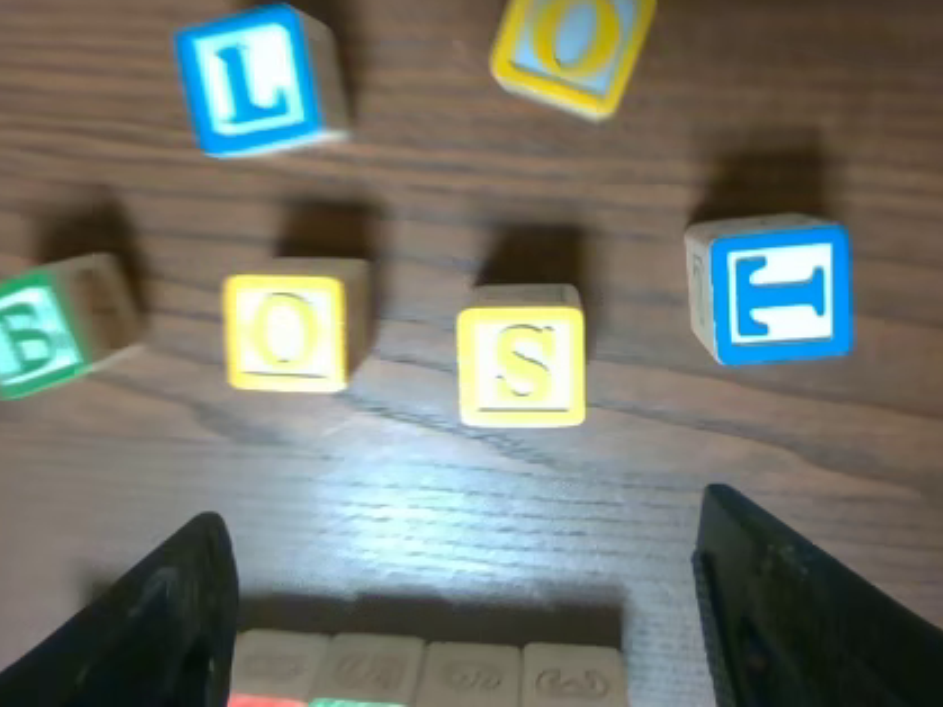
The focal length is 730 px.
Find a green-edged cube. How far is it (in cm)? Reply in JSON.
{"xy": [50, 323], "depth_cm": 19.2}
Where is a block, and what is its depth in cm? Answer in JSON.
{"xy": [579, 5], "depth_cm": 16.0}
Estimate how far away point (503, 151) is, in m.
0.198
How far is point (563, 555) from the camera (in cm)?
21.8
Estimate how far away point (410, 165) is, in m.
0.202
